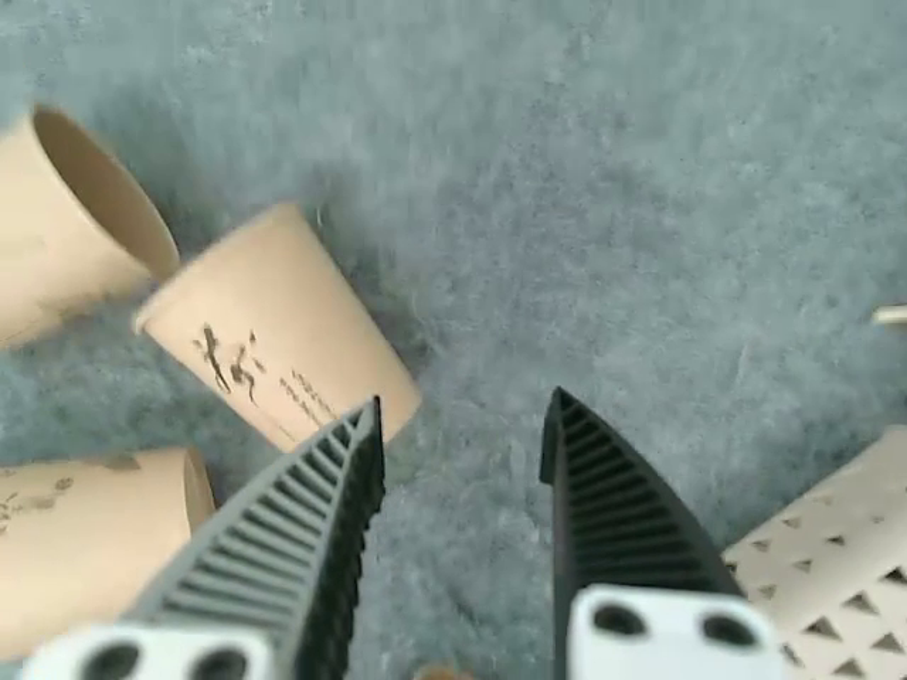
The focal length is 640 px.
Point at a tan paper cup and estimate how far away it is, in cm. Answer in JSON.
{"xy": [262, 318], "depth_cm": 20.1}
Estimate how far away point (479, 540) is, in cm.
26.6
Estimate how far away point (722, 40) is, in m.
0.29
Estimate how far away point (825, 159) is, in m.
0.29
